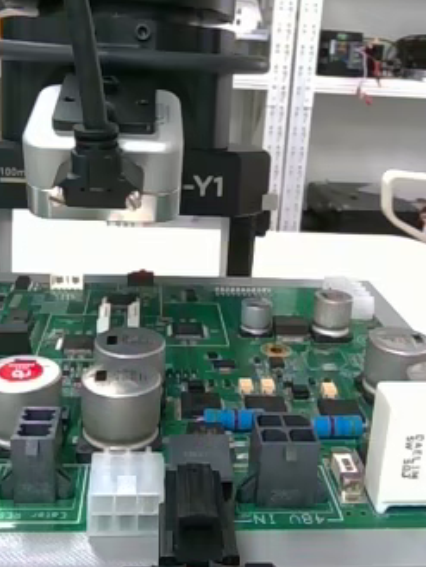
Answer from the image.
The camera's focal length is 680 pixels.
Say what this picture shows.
It shows a green circuit board packed with electronic components, with a silver and black cabled device and dark machinery behind it.
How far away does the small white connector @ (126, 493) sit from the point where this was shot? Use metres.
0.136 m
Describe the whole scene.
A green circuit board fills the lower part of the view, crowded with silver cylindrical capacitors, black and white connectors, and blue banded components. Above it is dark equipment with a silver and black device that has a cable plugged into it. Behind are a white surface and shelves holding various items.
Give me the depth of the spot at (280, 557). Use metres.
0.137 m
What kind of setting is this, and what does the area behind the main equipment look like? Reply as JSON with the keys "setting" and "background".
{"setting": "a workshop or lab", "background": "a white surface and pale shelving with assorted items on it"}
